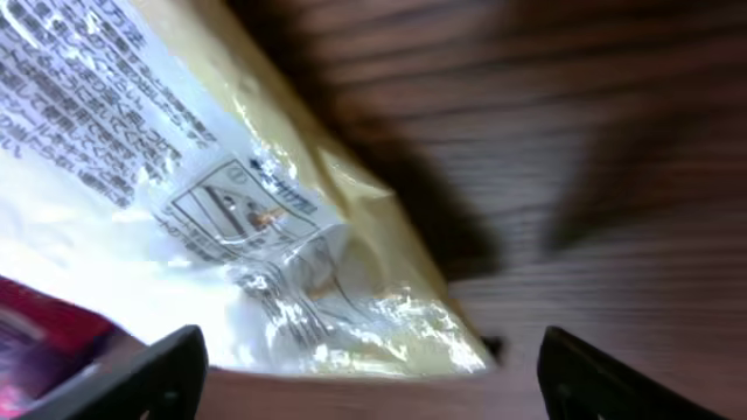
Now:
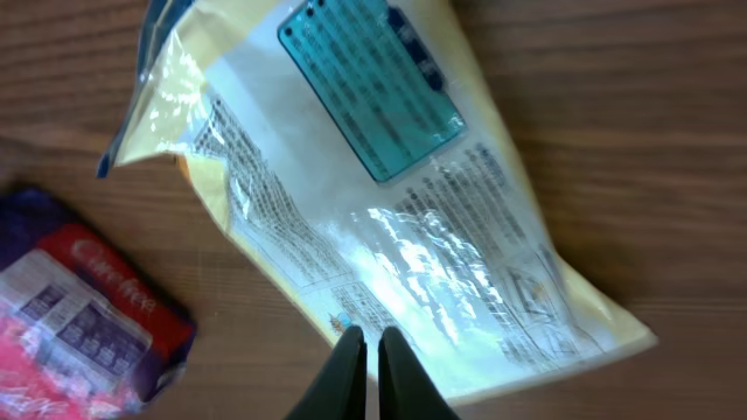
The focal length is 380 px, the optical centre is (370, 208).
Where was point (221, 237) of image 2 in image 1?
hidden
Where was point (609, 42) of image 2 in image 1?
out of view
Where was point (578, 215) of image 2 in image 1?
[429, 103]
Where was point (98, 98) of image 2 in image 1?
out of view
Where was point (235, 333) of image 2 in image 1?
hidden
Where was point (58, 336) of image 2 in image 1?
out of view
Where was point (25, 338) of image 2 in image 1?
out of view
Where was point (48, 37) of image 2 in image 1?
out of view
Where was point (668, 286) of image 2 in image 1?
[679, 226]
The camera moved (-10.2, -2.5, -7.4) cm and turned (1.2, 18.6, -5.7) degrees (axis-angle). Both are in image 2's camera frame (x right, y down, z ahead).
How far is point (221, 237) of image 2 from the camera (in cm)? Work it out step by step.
Same point in image 1: hidden, so can't triangulate
Depth by eye: about 19.6 cm
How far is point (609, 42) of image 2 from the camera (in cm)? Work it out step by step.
Same point in image 1: out of view, so can't triangulate
Depth by eye: about 12.5 cm
